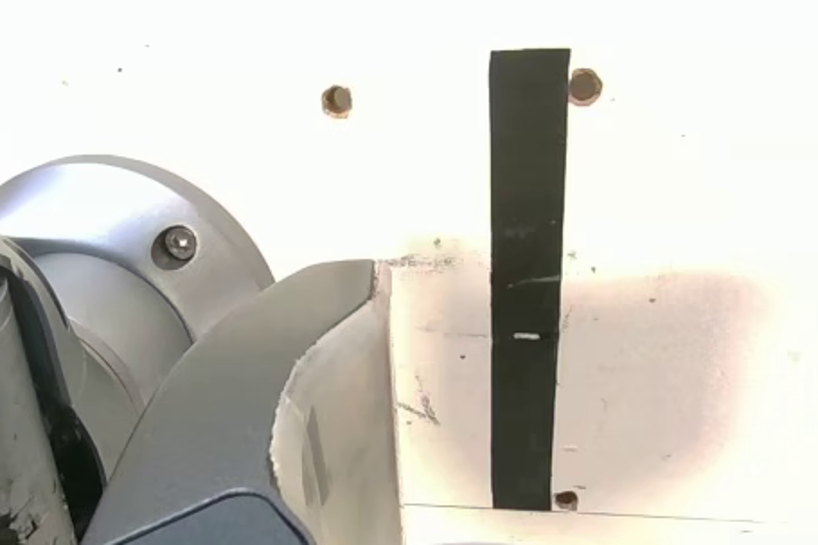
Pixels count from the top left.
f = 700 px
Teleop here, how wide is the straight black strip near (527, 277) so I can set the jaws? ~1.8 centimeters
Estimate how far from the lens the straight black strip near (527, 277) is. ~18.3 centimeters
